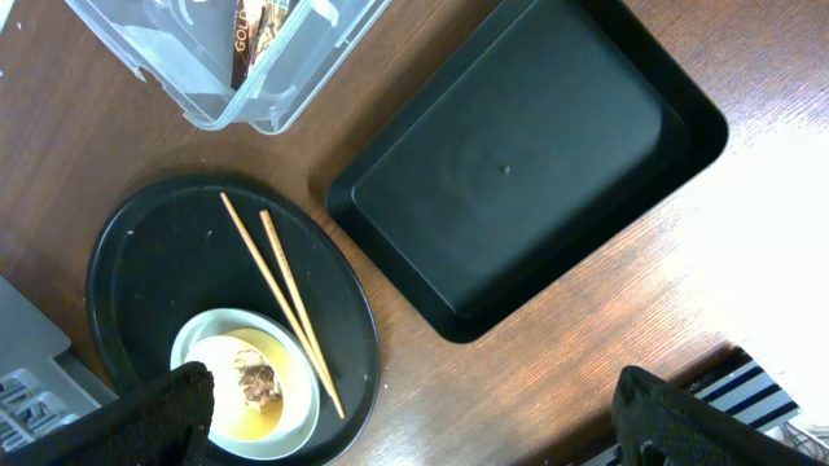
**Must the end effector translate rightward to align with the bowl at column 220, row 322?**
no

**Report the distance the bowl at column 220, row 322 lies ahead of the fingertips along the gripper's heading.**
12 in

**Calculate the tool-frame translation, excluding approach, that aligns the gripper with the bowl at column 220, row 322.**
left 8 in, then down 8 in

